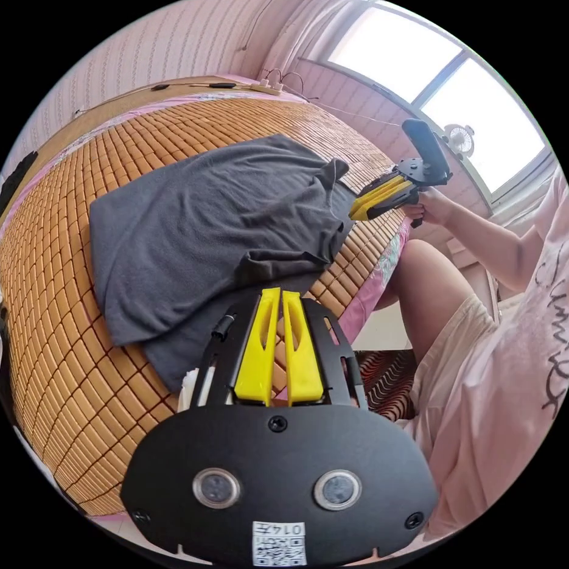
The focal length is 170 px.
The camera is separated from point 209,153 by 26.5 centimeters.
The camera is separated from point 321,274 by 25.5 centimeters.
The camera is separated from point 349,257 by 29.3 centimeters.
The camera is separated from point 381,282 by 33.4 centimeters.
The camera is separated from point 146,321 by 14.7 centimeters.
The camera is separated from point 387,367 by 37.4 centimeters.
